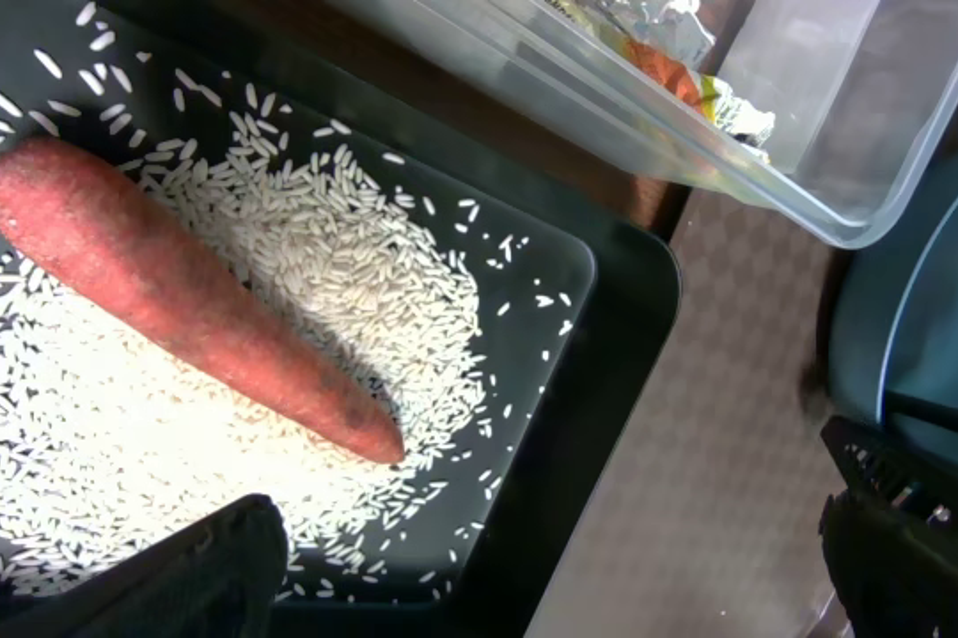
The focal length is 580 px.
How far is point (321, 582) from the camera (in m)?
0.21
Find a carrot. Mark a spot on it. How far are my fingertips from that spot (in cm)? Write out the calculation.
Where the fingertips would meet: at (543, 523), depth ≈ 9.5 cm
Carrot: at (77, 218), depth ≈ 12.6 cm
Ahead = object depth - fingertip depth = 12.6 - 9.5 = 3.1 cm
Right of the fingertips ≈ -10.4 cm
Down from the fingertips ≈ -5.6 cm
Total distance = √(ahead² + right² + down²) = √(3.1² + (-10.4)² + (-5.6)²) = 12.2 cm
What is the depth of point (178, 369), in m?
0.17
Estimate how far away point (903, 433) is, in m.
0.30
